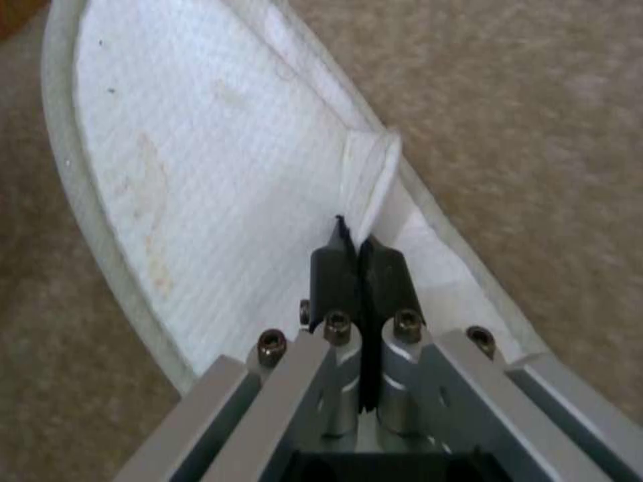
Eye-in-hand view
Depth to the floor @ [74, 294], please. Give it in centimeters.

It's about 16 centimeters away.

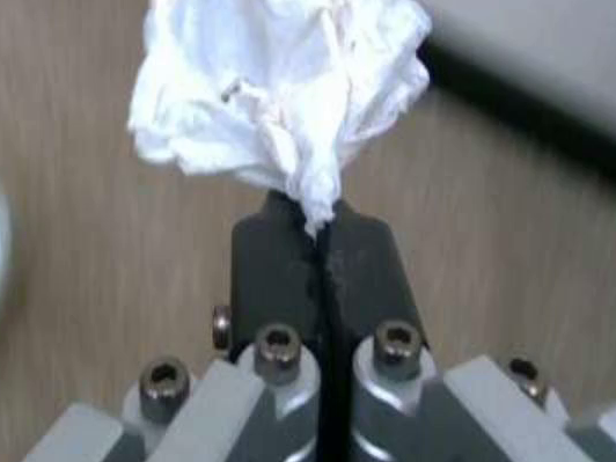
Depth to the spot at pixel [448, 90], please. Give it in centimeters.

It's about 54 centimeters away.

